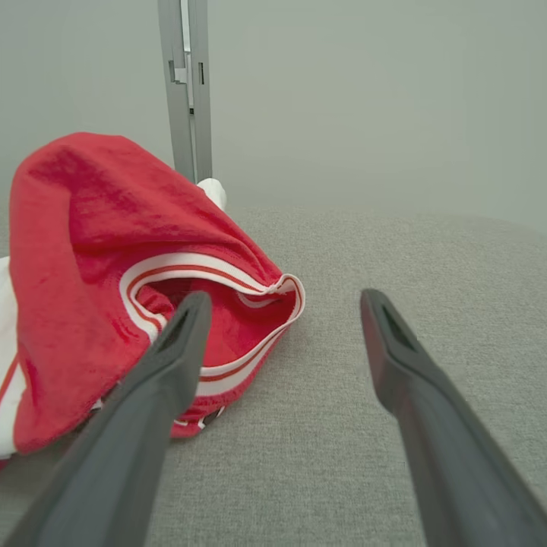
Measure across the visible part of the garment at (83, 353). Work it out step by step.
True span: about 15.5 cm
Endpoints: (17, 452), (195, 187)
Span in the image = sqrt((195 - 17)^2 + (452 - 187)^2) = 319 px
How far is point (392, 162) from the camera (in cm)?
73.6
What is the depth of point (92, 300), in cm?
17.9
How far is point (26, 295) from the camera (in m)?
0.151
